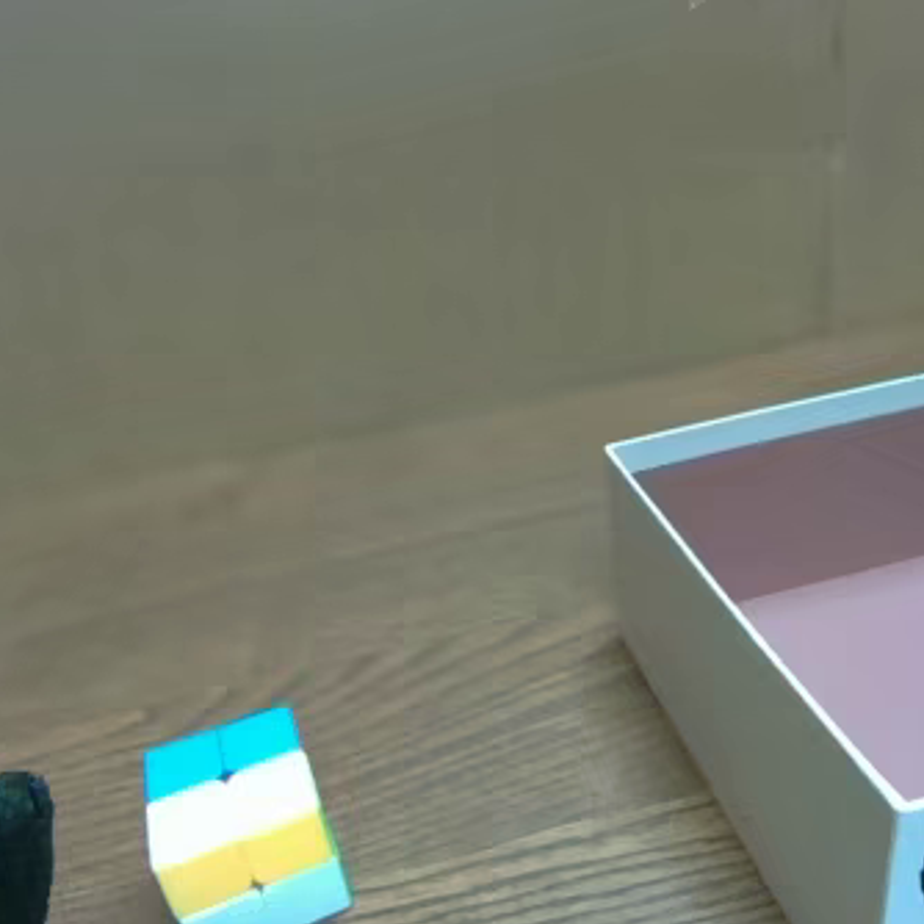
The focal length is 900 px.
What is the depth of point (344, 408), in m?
0.610
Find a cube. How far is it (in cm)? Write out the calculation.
Position in the image: (244, 853)
Edge pixels: (154, 866), (322, 810)
Span in pixels = sqrt((322 - 154)^2 + (866 - 810)^2) = 177 px
Real span ≈ 4.8 cm
Depth = focal length * real span / span in pixels = 900 * 4.8 / 177 = 24.4 cm
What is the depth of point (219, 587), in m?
0.470
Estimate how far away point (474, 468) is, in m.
0.550
